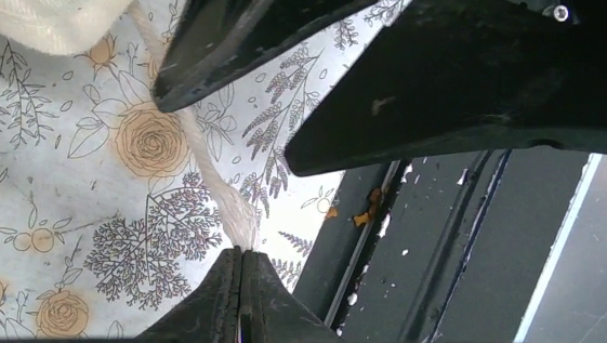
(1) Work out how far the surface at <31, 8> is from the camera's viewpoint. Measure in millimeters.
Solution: 127 mm
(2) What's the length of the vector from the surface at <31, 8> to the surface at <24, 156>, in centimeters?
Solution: 12.5 cm
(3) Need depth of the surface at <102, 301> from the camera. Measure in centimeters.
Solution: 23.8 cm
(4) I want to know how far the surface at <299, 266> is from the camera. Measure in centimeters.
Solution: 27.2 cm
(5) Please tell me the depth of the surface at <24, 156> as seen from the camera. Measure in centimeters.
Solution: 22.5 cm
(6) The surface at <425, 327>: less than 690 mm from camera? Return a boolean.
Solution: true
